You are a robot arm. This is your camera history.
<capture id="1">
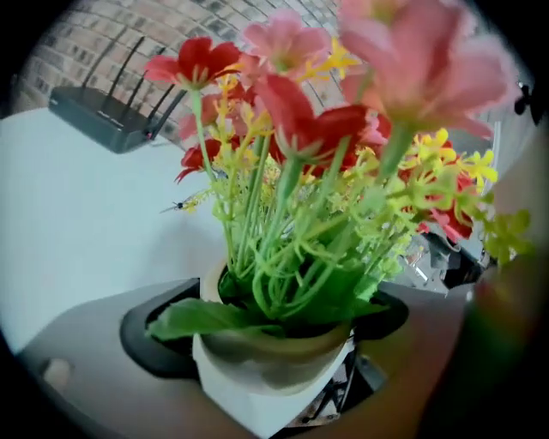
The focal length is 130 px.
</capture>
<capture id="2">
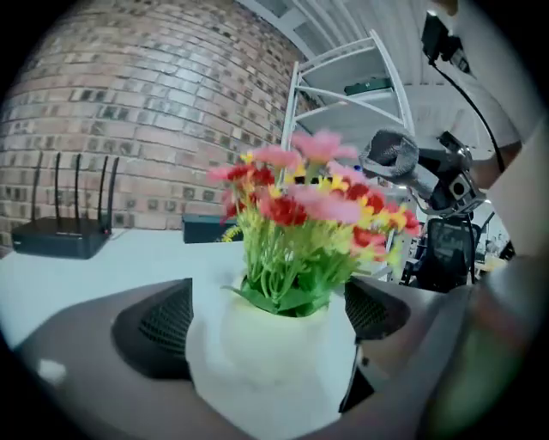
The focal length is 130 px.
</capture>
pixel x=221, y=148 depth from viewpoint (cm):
49
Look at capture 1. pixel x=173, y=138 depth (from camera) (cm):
32
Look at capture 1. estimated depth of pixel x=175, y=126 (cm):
30
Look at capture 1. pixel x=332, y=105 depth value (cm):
41
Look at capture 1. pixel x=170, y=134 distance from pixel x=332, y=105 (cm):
62
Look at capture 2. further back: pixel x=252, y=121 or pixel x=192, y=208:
pixel x=252, y=121
